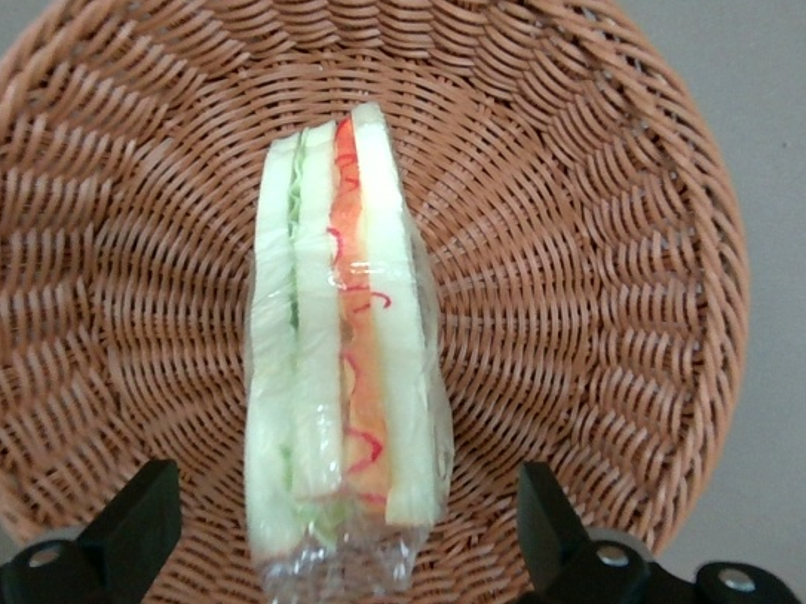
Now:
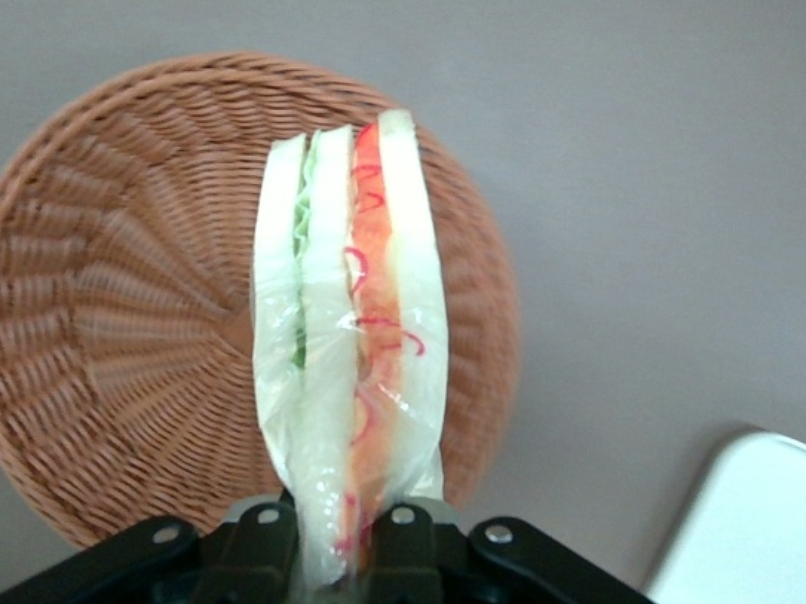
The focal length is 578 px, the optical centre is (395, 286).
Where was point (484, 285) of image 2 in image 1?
[697, 267]
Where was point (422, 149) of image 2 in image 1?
[627, 58]
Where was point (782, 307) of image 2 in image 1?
out of view
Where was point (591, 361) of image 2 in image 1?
[785, 375]
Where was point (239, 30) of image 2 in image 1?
out of view
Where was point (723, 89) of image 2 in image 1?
out of view
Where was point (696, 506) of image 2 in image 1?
out of view
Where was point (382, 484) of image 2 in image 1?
moved
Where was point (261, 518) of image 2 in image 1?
on the gripper
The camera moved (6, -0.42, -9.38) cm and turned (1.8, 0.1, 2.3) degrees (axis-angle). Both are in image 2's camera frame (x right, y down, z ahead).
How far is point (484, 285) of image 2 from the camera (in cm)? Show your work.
In image 1: (697, 267)
Lens distortion: small
Without the rotation = (697, 267) rotated by (-1.8, -0.1, -2.3) degrees = (695, 273)
Parallax in x = 695 − 484 = 211 px
Pixels from centre = 695 − 395 = 300 px
Depth = (focal length × move right − pixels from centre × move ahead) / parallax = (578 × 6 − 300 × (-9.38)) / 211 = (3468 − (-2814)) / 211 = 6282 / 211 = 29.8 cm
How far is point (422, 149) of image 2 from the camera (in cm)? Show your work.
In image 1: (627, 58)
Lens distortion: small
Without the rotation = (627, 58) rotated by (-1.8, -0.1, -2.3) degrees = (614, 70)
Parallax in x = 614 − 422 = 192 px
Pixels from centre = 614 − 395 = 219 px
Depth = (focal length × move right − pixels from centre × move ahead) / parallax = (578 × 6 − 219 × (-9.38)) / 192 = (3468 − (-2054.22)) / 192 = 5522.22 / 192 = 28.8 cm
